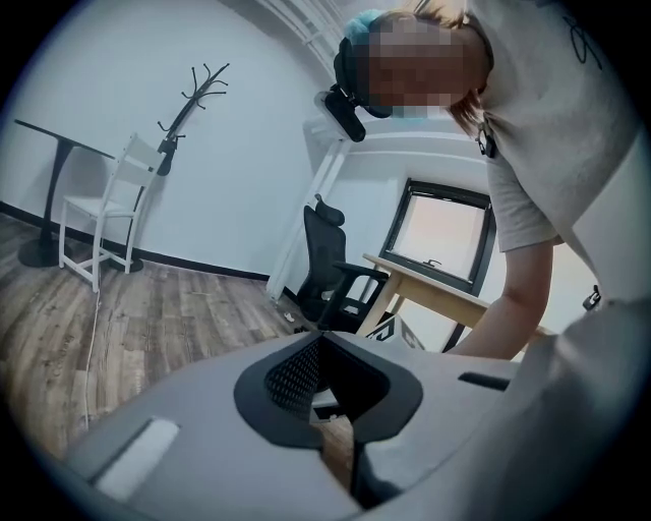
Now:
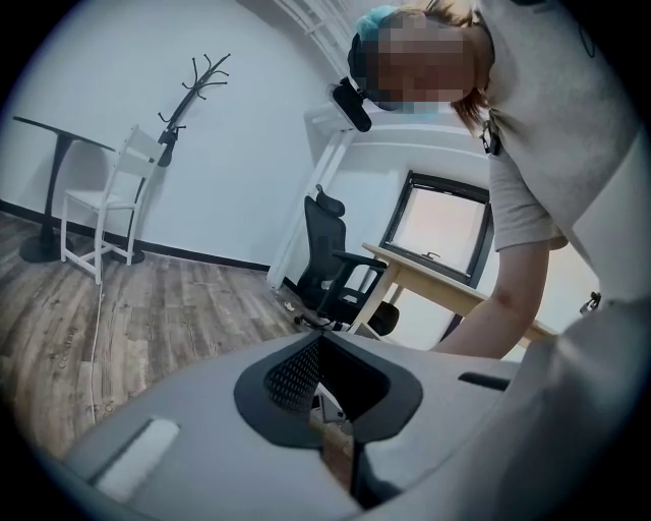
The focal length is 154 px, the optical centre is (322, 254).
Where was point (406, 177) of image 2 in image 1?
[405, 185]
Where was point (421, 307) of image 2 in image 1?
[424, 318]
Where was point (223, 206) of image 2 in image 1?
[222, 215]
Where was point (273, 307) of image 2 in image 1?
[272, 318]
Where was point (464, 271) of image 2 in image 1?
[466, 278]
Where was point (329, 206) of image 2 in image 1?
[328, 215]
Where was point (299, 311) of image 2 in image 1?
[299, 322]
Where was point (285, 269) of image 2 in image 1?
[284, 279]
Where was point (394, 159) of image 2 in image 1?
[392, 167]
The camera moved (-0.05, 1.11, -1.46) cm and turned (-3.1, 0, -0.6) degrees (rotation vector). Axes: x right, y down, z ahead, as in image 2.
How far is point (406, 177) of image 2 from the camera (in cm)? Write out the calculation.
Same point in image 1: (405, 185)
Lens distortion: too large to triangulate
Depth ≈ 145.8 cm
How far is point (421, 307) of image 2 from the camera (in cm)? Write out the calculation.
Same point in image 1: (424, 318)
Lens distortion: too large to triangulate
Depth ≈ 121.9 cm
